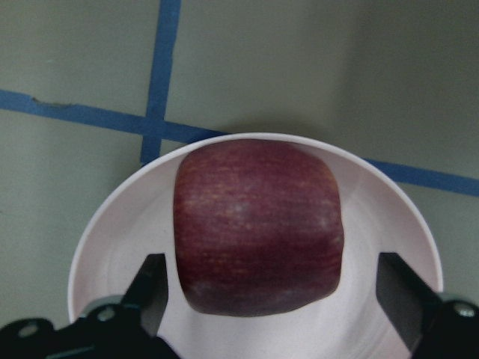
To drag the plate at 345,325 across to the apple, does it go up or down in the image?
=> Up.
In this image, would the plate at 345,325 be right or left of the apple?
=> Right.
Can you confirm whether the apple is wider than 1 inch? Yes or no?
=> Yes.
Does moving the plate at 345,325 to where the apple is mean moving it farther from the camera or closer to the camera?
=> Closer.
